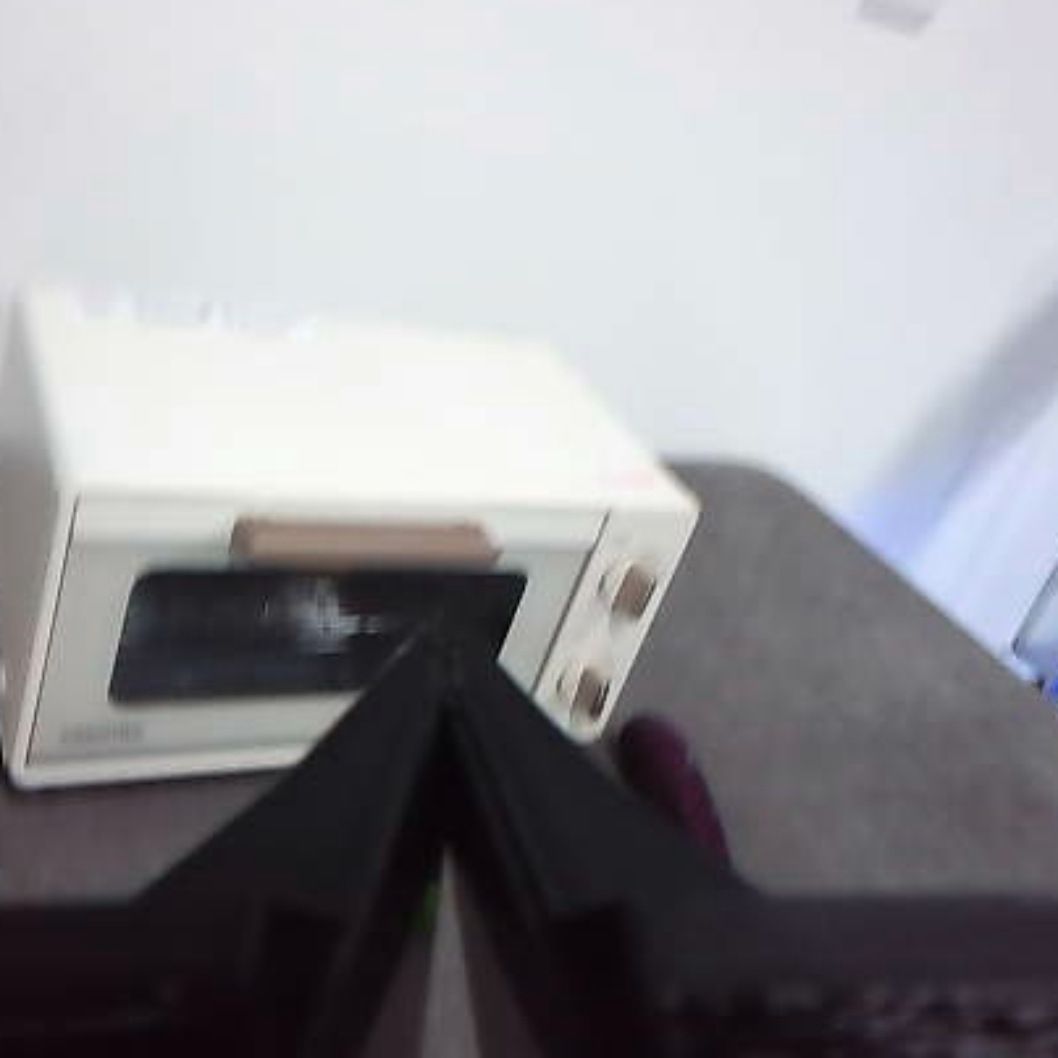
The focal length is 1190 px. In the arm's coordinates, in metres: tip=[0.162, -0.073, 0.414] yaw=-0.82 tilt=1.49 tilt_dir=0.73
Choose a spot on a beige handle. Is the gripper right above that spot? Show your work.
Beige handle: pixel (292, 544)
Where the gripper would land: below the picture
Error right in the picture ~ -0.008 m
Error up in the picture ~ 0.385 m
Picture right, in the arm's axes = (cos(yaw), sin(yaw)) = (cos(-0.82), sin(-0.82)) = (0.682, -0.731)
Picture up, in the arm's axes = (-sin(yaw), cos(yaw)) = (0.731, 0.682)
Move = error right * picture right + error up * picture up = -0.008 * (0.682, -0.731) + 0.385 * (0.731, 0.682) = (0.276, 0.268) m
Target = tip + move = (0.162, -0.073) + (0.276, 0.268) = (0.438, 0.195) m
Distance to move = sqrt(0.276**2 + 0.268**2) = 0.385 m
Lined up (within 0.02 m)? 0.385 >= 0.02, so no
